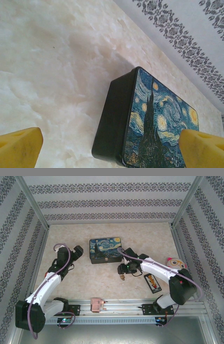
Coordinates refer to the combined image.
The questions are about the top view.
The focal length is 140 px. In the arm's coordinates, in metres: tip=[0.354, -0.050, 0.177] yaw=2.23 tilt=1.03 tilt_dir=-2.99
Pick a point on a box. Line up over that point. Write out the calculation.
Box: at (154, 122)
Where the gripper would land: (44, 138)
Error right in the image ≈ 0.162 m
Error up in the image ≈ 0.028 m
Image right, in the arm's axes = (cos(yaw), sin(yaw)) = (cos(2.23), sin(2.23)) = (-0.612, 0.790)
Image up, in the arm's axes = (-sin(yaw), cos(yaw)) = (-0.790, -0.612)
Move = error right × image right + error up × image up = 0.162 × (-0.612, 0.790) + 0.028 × (-0.790, -0.612) = (-0.121, 0.111) m
Target = tip + move = (0.354, -0.050) + (-0.121, 0.111) = (0.233, 0.061) m
Distance to move = √((-0.121)² + 0.111²) = 0.164 m
Lined up before the move (within 0.02 m)? 0.164 ≥ 0.02, so no
